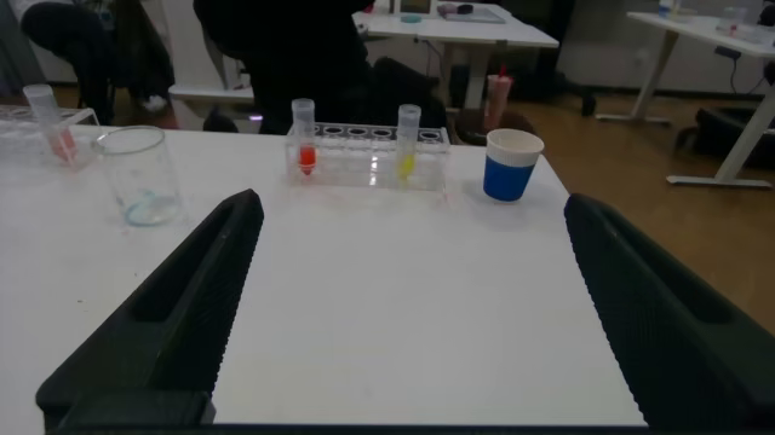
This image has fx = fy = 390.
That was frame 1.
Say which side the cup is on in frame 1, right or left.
Right.
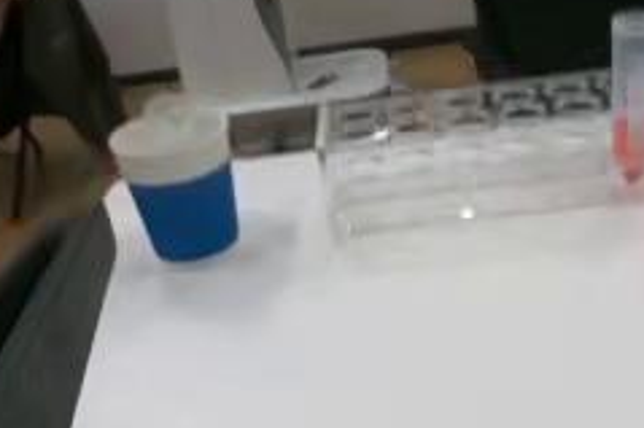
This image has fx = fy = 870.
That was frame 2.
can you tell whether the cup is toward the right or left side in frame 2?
Left.
